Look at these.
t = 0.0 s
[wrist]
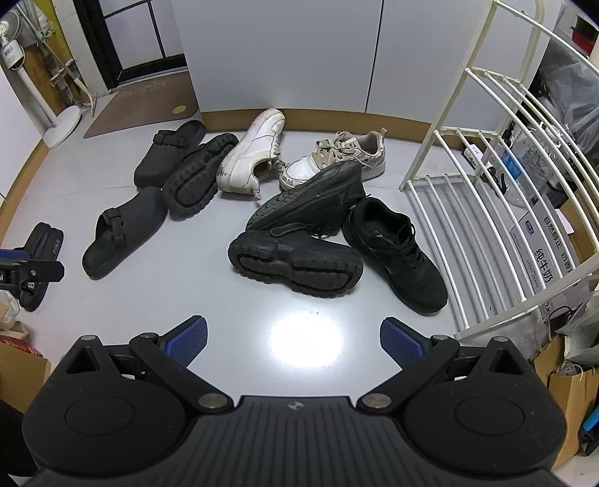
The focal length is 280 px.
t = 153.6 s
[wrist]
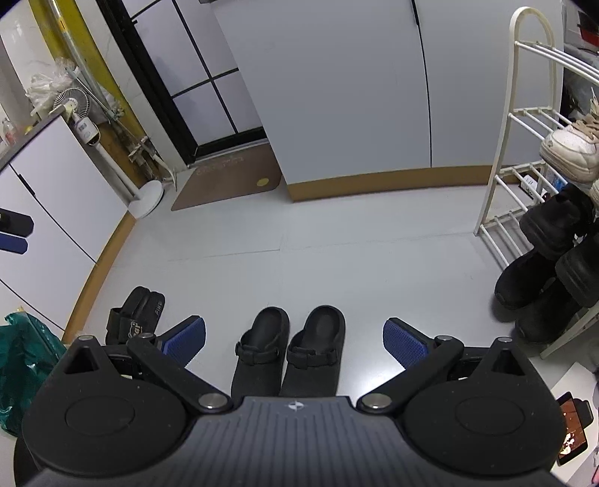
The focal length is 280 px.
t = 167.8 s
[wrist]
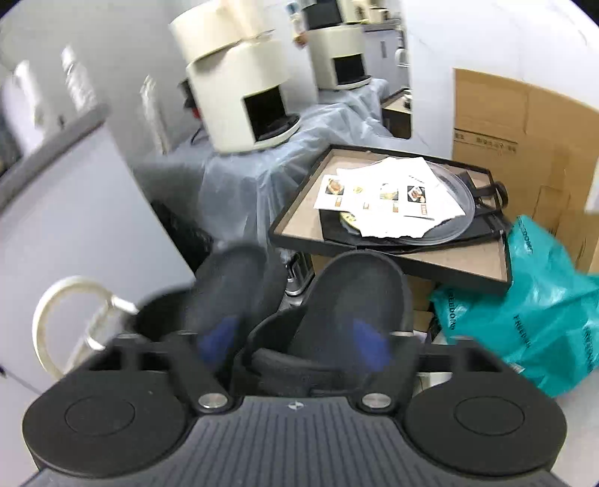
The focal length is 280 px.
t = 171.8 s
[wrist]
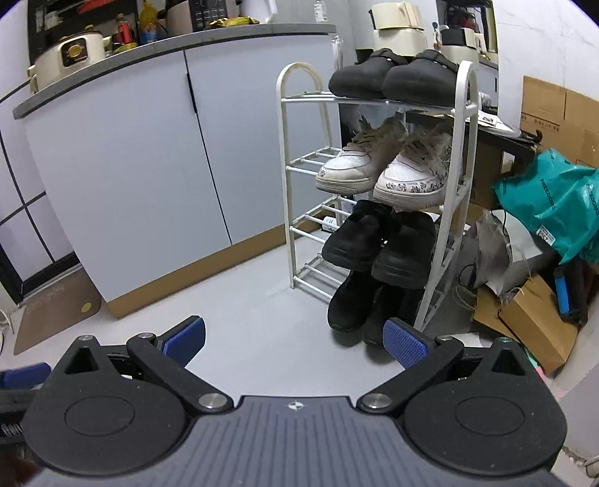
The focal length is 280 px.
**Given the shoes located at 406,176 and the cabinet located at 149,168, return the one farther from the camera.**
cabinet

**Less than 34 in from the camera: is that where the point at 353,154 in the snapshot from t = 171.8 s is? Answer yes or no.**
Yes

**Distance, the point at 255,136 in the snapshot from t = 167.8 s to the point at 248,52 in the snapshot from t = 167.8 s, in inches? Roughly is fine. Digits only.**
8

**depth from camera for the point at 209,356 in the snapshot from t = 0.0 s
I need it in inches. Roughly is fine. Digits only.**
21

